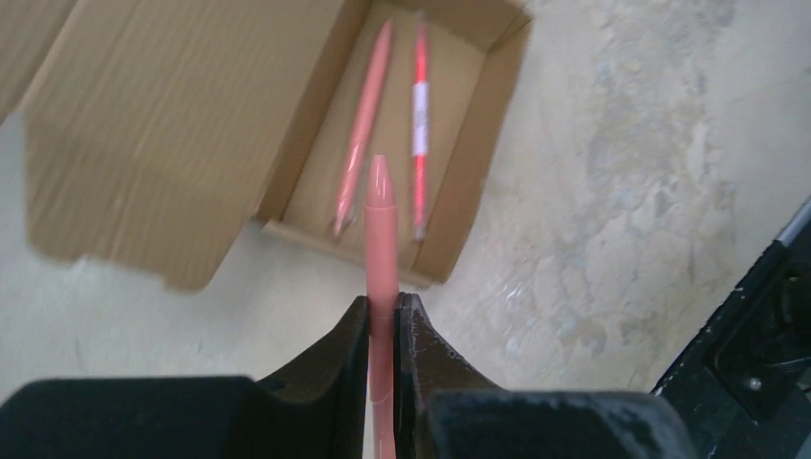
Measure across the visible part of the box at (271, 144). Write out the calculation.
Physical span ≈ 20.7 cm
Edge pixels: (26, 144), (494, 144)
Span in pixels = 494 − 26 = 468 px
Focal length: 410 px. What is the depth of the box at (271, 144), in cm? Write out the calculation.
Distance from the camera = focal length × physical span ÷ span in pixels = 410 × 20.7 ÷ 468 = 18.1 cm
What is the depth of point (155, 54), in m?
0.161
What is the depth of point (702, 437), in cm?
30.8
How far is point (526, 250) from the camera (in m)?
0.291
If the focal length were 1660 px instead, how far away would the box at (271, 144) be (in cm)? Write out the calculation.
Distance from the camera = focal length × physical span ÷ span in pixels = 1660 × 20.7 ÷ 468 = 73.4 cm
